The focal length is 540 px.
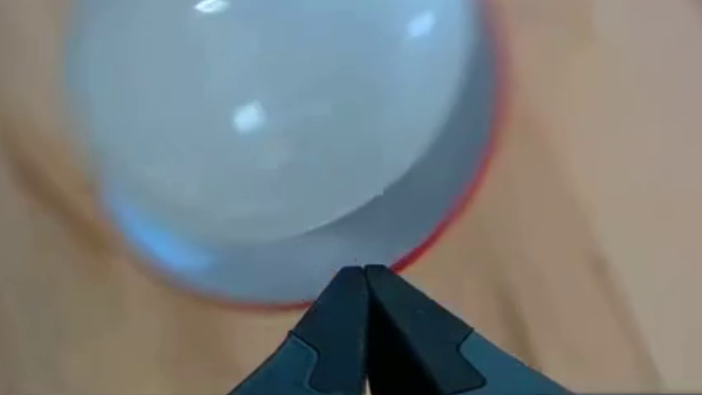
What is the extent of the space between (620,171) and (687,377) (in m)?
0.10

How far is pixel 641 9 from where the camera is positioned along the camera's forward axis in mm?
276

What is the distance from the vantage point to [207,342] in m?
0.28

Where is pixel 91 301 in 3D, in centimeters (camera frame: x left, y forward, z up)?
(14.1, 28.4, -5.6)

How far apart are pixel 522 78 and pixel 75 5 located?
0.827 feet

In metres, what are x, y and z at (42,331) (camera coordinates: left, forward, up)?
(0.169, 0.284, -0.073)

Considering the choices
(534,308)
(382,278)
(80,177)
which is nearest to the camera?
(382,278)

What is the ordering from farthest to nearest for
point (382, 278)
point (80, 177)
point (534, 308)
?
point (80, 177)
point (534, 308)
point (382, 278)

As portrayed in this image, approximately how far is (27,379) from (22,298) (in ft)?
0.14

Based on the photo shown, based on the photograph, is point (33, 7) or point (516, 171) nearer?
point (516, 171)

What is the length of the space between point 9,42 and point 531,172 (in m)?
0.30

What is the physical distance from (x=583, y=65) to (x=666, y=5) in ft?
0.17

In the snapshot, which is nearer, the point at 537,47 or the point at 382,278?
the point at 382,278

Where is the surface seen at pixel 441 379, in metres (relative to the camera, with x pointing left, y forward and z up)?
(-0.011, 0.063, -0.021)

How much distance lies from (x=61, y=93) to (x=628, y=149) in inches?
11.98

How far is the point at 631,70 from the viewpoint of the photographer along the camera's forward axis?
273 millimetres

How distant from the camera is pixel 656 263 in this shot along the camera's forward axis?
0.857 ft

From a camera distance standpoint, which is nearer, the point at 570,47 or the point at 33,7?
the point at 570,47

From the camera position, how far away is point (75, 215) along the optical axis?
0.951ft

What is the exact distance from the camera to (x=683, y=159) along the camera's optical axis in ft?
0.87

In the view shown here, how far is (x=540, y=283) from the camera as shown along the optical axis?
0.27 meters

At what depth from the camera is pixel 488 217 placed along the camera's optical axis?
27.0 cm

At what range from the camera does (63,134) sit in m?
0.30
